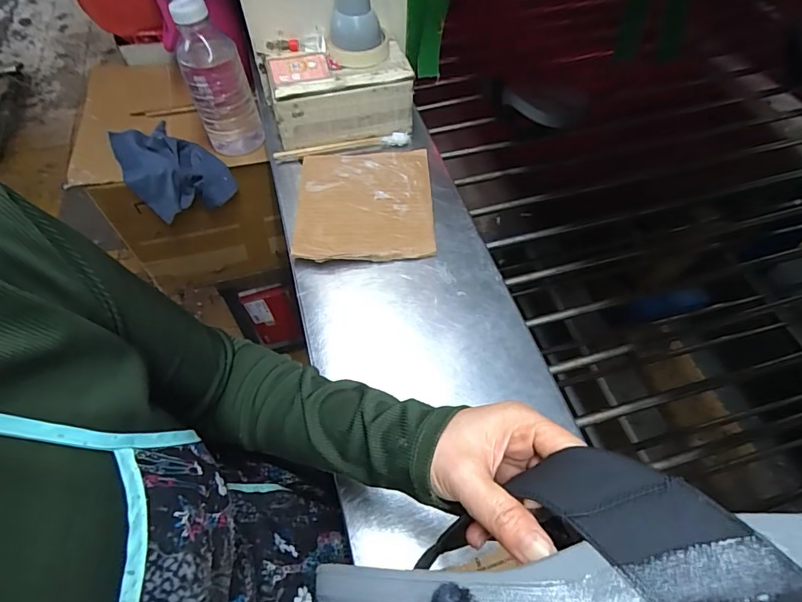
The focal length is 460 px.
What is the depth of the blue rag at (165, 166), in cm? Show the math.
Endpoints: (108, 132), (237, 191)
Actual span ≈ 23.7 cm
Span in pixels = √((237 − 108)² + (191 − 132)²) = 142 px
Distance = focal length × actual span ÷ span in pixels = 460 × 23.7 ÷ 142 = 76.8 cm
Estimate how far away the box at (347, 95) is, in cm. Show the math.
Endpoints: (266, 93), (413, 73)
Actual span ≈ 21.1 cm
Span in pixels = √((413 − 266)² + (93 − 73)²) = 148 px
Distance = focal length × actual span ÷ span in pixels = 460 × 21.1 ÷ 148 = 65.6 cm
